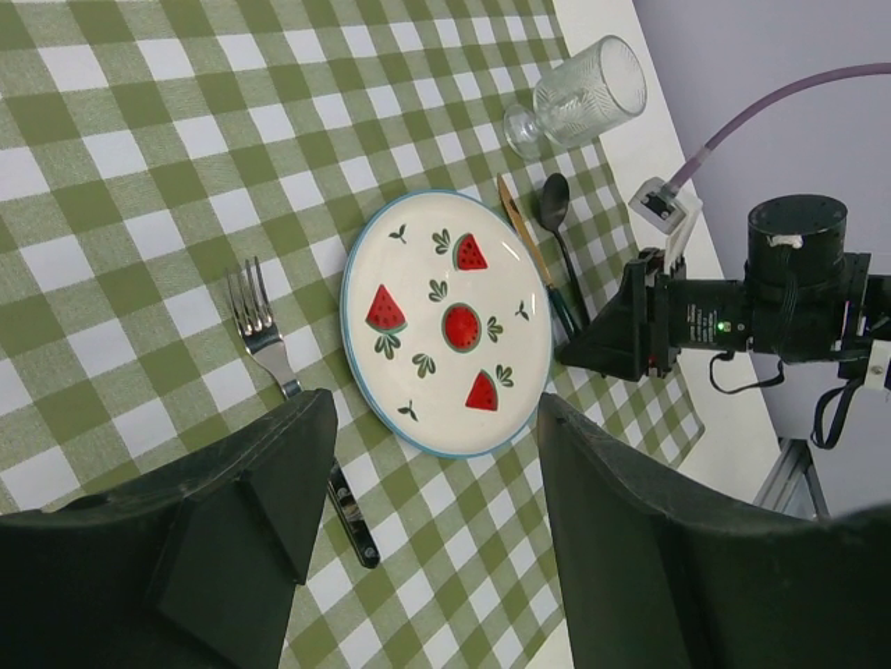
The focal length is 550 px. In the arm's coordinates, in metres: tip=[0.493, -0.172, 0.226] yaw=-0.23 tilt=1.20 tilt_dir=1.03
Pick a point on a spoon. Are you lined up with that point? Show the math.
Spoon: pixel (554, 209)
Where the gripper would land if lowered vertically: (213, 423)
Gap right in the picture ≈ 0.290 m
Gap up in the picture ≈ 0.215 m
Picture right, in the arm's axes = (cos(yaw), sin(yaw)) = (cos(-0.23), sin(-0.23)) = (0.974, -0.228)
Picture up, in the arm's axes = (-sin(yaw), cos(yaw)) = (0.228, 0.974)
Move = gap right × picture right + gap up × picture up = 0.290 × (0.974, -0.228) + 0.215 × (0.228, 0.974) = (0.331, 0.143) m
New position = tip + move = (0.493, -0.172) + (0.331, 0.143) = (0.824, -0.029) m
Length of the move = √(0.331² + 0.143²) = 0.361 m
Lined up (within 0.02 m)? 0.361 ≥ 0.02, so no
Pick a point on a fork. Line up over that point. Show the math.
Fork: pixel (265, 335)
Where the gripper would land if lowered vertically: (213, 423)
Gap right in the picture ≈ 0.025 m
Gap up in the picture ≈ 0.055 m
Picture right, in the arm's axes = (cos(yaw), sin(yaw)) = (cos(-0.23), sin(-0.23)) = (0.974, -0.228)
Picture up, in the arm's axes = (-sin(yaw), cos(yaw)) = (0.228, 0.974)
Move = gap right × picture right + gap up × picture up = 0.025 × (0.974, -0.228) + 0.055 × (0.228, 0.974) = (0.037, 0.048) m
New position = tip + move = (0.493, -0.172) + (0.037, 0.048) = (0.530, -0.124) m
Length of the move = √(0.037² + 0.048²) = 0.061 m
Lined up already (within 0.02 m)? 0.061 ≥ 0.02, so no
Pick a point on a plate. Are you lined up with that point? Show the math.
Plate: pixel (443, 324)
Where the gripper would land if lowered vertically: (213, 423)
Gap right in the picture ≈ 0.161 m
Gap up in the picture ≈ 0.083 m
Picture right, in the arm's axes = (cos(yaw), sin(yaw)) = (cos(-0.23), sin(-0.23)) = (0.974, -0.228)
Picture up, in the arm's axes = (-sin(yaw), cos(yaw)) = (0.228, 0.974)
Move = gap right × picture right + gap up × picture up = 0.161 × (0.974, -0.228) + 0.083 × (0.228, 0.974) = (0.176, 0.044) m
New position = tip + move = (0.493, -0.172) + (0.176, 0.044) = (0.669, -0.128) m
Length of the move = √(0.176² + 0.044²) = 0.181 m
Lined up (within 0.02 m)? 0.181 ≥ 0.02, so no
